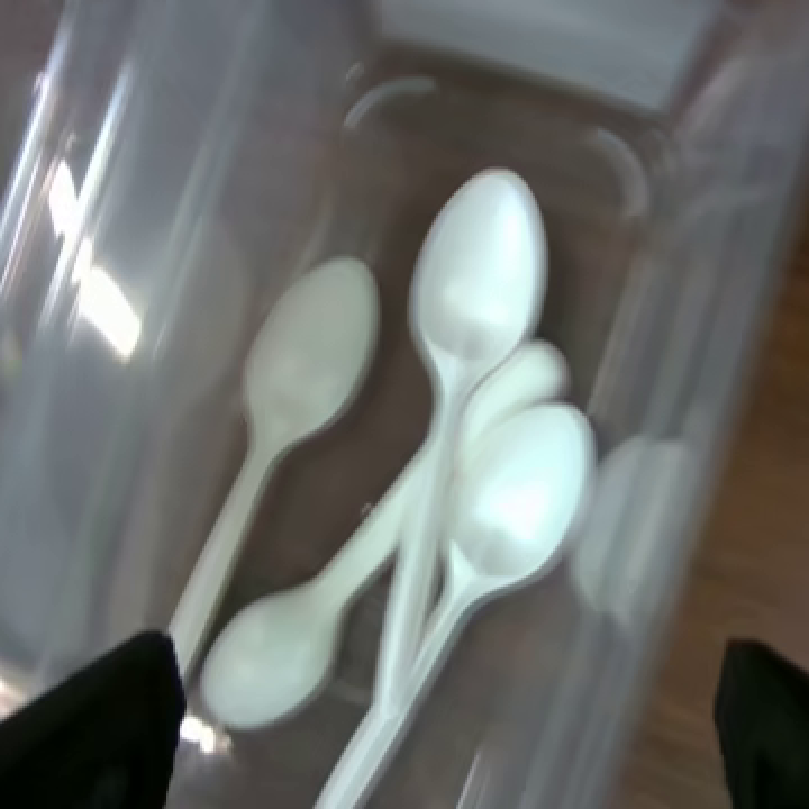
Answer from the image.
the white spoon located at (311, 349) fingertip range (inches) ... 6
